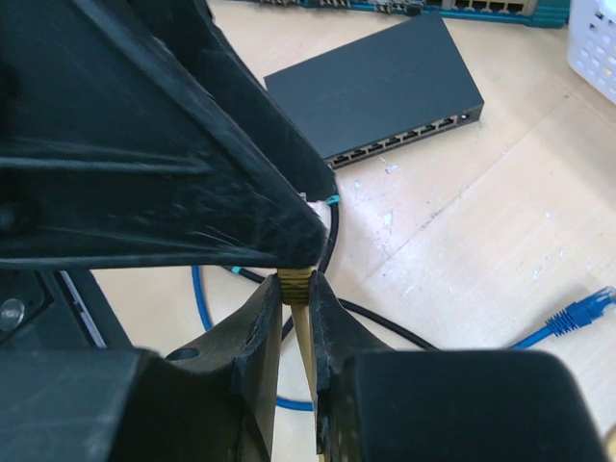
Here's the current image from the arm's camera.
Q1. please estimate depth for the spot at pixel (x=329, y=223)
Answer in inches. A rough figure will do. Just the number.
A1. 12

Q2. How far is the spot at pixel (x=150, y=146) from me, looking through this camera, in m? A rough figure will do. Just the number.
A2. 0.09

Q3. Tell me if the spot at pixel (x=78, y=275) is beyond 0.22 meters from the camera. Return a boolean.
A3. True

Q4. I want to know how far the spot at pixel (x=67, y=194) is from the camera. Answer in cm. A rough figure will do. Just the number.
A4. 9

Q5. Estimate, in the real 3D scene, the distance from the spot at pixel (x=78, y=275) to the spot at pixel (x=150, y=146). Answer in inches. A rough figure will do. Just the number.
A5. 13

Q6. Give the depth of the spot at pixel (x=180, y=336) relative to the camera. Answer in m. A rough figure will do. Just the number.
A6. 0.31

